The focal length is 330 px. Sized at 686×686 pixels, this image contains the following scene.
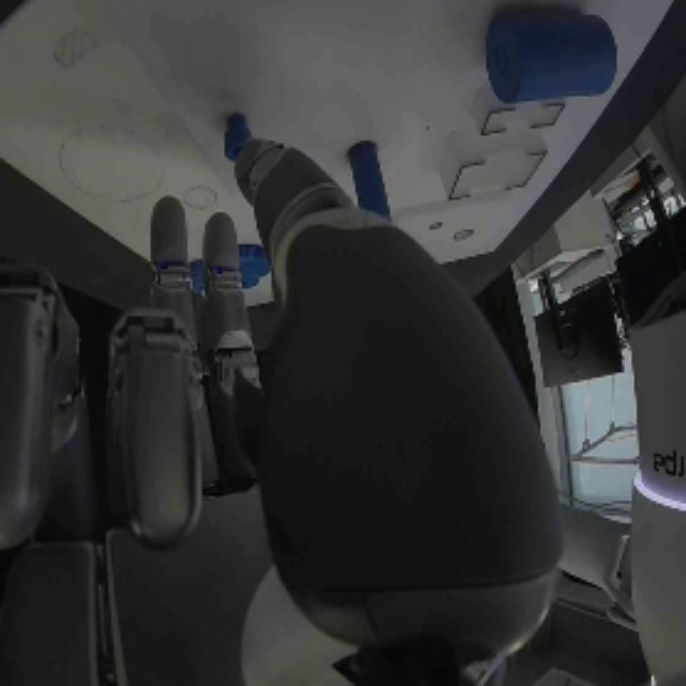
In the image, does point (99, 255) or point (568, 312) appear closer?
point (99, 255)

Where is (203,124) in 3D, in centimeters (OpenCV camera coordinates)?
(-6.0, -7.8, 12.4)

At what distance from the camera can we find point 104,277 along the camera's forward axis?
265 mm

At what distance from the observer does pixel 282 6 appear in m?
0.087

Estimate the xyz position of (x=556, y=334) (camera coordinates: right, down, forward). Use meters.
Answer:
(1.097, -0.009, 1.548)

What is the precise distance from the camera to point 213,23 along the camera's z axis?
8.4 cm

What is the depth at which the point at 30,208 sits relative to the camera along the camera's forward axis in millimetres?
146

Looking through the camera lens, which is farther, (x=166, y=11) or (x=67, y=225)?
(x=67, y=225)

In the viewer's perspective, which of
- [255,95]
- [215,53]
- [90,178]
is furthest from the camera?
[90,178]

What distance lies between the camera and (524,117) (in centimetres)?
16.8

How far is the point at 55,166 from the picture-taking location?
0.124m

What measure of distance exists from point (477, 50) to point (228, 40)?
0.396 feet

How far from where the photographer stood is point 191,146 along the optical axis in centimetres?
15.2

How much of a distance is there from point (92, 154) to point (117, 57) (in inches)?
2.31

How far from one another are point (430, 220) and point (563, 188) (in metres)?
0.165

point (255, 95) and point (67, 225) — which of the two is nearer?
point (255, 95)

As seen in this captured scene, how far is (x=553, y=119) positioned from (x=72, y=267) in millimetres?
391

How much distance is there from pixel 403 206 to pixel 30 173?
0.886 ft

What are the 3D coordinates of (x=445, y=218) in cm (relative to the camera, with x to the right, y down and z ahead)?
(9.5, -8.8, 28.9)

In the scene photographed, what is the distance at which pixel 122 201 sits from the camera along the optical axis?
0.171 m

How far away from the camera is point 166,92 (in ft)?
0.332

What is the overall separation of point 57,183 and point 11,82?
0.070 metres

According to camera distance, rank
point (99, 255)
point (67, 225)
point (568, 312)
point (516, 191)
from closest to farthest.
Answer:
point (67, 225) → point (99, 255) → point (516, 191) → point (568, 312)
